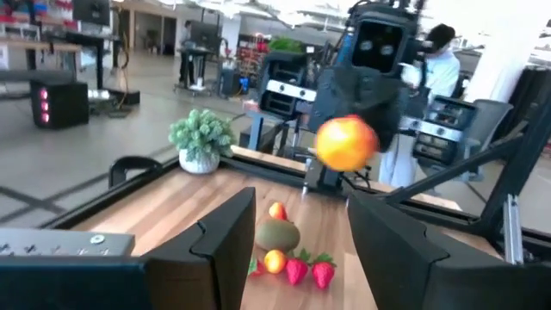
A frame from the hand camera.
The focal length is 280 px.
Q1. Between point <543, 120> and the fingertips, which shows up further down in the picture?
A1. the fingertips

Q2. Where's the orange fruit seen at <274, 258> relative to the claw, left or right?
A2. left

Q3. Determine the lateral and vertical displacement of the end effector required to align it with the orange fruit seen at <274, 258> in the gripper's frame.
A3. left 1.5 centimeters and down 22.0 centimeters

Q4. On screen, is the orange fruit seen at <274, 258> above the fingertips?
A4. no

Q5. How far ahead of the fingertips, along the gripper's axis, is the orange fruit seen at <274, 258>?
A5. 23.2 centimeters

